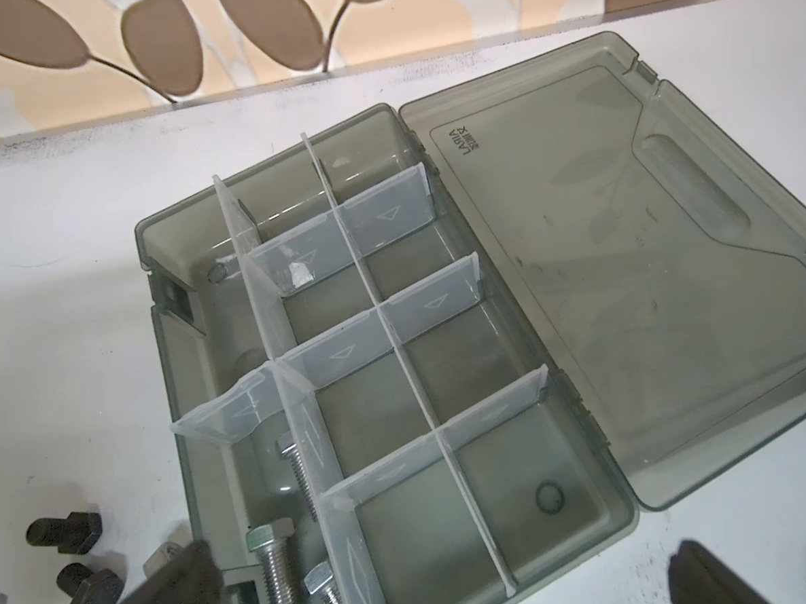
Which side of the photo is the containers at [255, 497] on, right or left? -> Left
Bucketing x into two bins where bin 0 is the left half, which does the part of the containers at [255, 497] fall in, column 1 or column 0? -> Column 0
